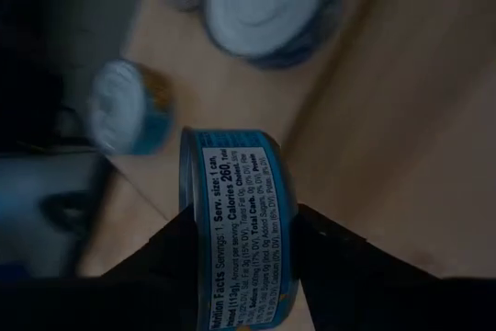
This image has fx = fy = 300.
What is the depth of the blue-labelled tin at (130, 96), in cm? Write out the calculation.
Real size ≈ 7.8 cm
Edges: (130, 62), (130, 154)
Size in pixels = 154 - 62 = 92 px
Distance from the camera = focal length * real size / size in pixels = 300 * 7.8 / 92 = 25.4 cm
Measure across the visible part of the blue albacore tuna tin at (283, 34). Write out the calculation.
Real size ≈ 7.8 cm
Edges: (208, 34), (330, 34)
Size in pixels = 330 - 208 = 122 px
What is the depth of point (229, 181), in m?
0.092
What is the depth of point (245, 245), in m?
0.087
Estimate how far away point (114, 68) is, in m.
0.264
